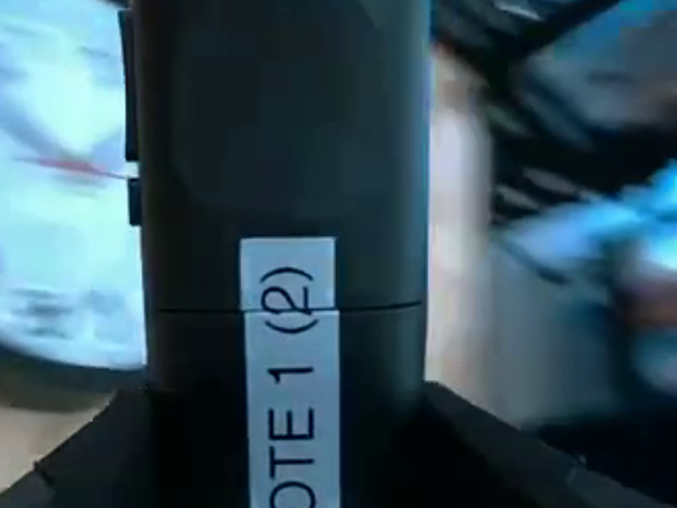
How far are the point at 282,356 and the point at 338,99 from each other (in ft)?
0.11

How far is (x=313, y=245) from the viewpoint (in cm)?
8.7

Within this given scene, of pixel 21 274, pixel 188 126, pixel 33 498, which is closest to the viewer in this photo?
pixel 33 498

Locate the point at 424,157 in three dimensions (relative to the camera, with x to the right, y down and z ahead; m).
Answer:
(0.011, -0.013, 0.095)

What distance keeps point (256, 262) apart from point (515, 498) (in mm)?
41

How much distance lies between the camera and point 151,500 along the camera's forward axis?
81 mm

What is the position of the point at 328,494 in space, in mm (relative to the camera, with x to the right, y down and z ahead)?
(-1, 32, 88)

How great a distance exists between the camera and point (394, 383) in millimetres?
91

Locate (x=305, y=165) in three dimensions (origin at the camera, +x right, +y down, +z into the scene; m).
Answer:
(-0.004, -0.011, 0.086)

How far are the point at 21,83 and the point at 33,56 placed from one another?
0.02 metres

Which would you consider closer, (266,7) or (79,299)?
(266,7)

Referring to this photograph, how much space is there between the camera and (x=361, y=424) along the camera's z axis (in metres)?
0.09

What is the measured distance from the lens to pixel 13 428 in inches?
9.95

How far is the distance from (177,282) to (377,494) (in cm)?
4.0

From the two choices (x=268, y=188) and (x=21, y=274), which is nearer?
(x=268, y=188)

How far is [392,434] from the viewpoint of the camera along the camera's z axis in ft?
0.30

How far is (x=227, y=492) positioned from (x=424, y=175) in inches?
2.00

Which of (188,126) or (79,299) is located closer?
(188,126)

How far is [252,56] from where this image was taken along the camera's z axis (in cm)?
8.5

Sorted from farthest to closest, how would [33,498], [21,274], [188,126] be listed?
[21,274], [188,126], [33,498]

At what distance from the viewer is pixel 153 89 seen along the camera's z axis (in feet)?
0.28

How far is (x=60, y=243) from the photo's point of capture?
285 millimetres
